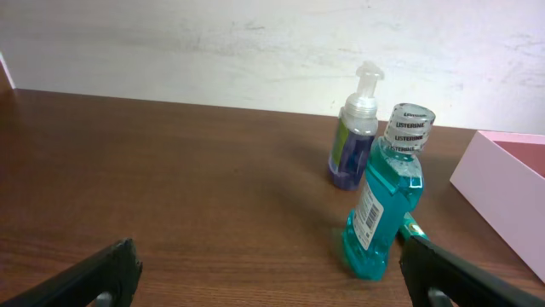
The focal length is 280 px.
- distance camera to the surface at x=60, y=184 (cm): 36.0
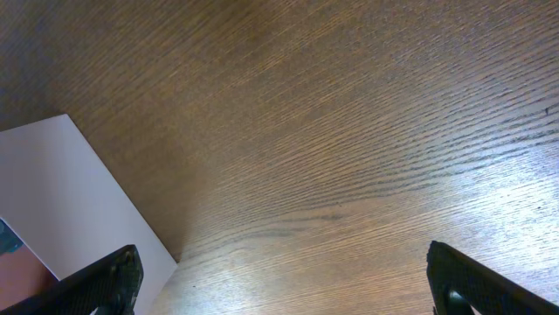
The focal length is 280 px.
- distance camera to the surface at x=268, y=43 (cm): 19.9
